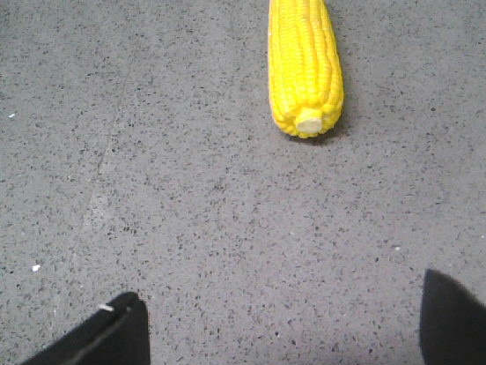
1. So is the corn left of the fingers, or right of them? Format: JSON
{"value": "right"}
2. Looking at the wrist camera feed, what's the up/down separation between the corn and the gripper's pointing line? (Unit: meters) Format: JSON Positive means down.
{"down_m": -0.054}
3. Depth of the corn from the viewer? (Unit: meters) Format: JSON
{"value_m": 0.287}
